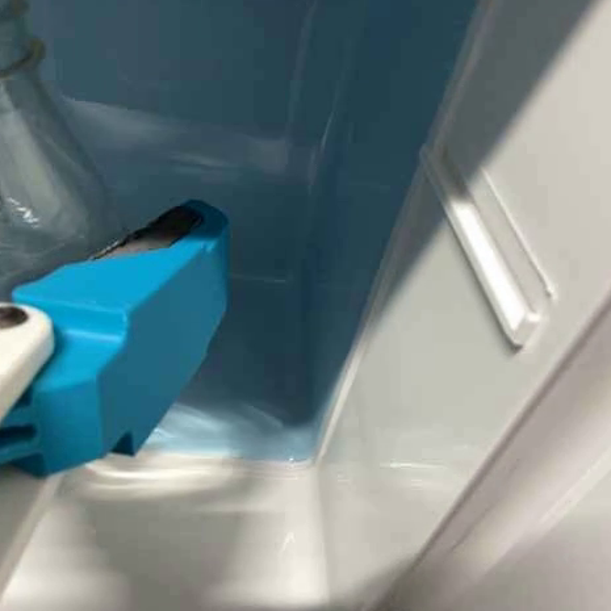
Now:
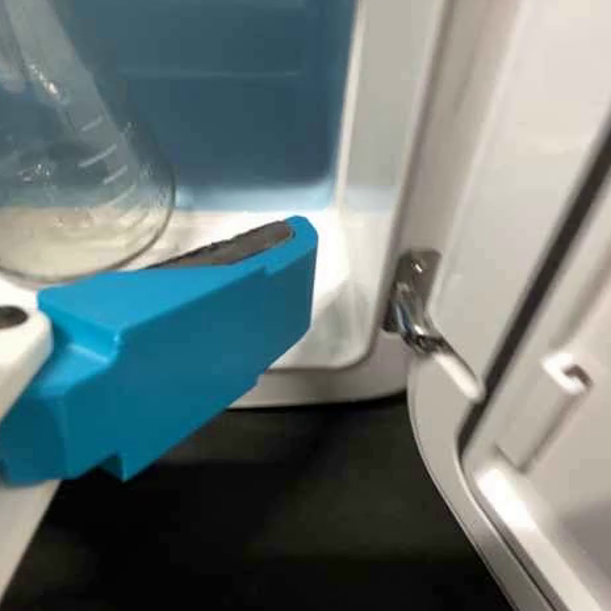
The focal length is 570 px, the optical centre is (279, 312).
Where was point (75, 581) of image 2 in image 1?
out of view
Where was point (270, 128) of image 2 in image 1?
[255, 346]
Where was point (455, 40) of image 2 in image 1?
[457, 520]
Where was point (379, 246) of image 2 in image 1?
[364, 593]
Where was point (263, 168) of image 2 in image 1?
[247, 399]
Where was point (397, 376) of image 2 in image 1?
out of view
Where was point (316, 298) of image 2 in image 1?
[292, 577]
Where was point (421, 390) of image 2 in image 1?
out of view
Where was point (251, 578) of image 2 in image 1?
out of view
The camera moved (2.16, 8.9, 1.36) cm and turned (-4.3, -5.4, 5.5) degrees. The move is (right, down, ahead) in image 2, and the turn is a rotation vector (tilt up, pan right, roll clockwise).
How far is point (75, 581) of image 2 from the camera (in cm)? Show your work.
In image 1: out of view, so can't triangulate
Depth by eye ≈ 17.2 cm
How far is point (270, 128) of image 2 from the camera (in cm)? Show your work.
In image 1: (255, 346)
Lens distortion: small
With the camera's turn undone = (255, 346) rotated by (4.3, 5.4, -5.5) degrees = (310, 303)
Disparity in y = 303 - 128 = 175 px
Pixels from centre = 303 - 312 = -9 px
Depth = (focal length × move down - pixels from centre × move ahead) / disparity = (570 × 8.9 - (-9) × 1.36) / 175 = (5073 - (-12.24)) / 175 = 5085.24 / 175 = 29.1 cm
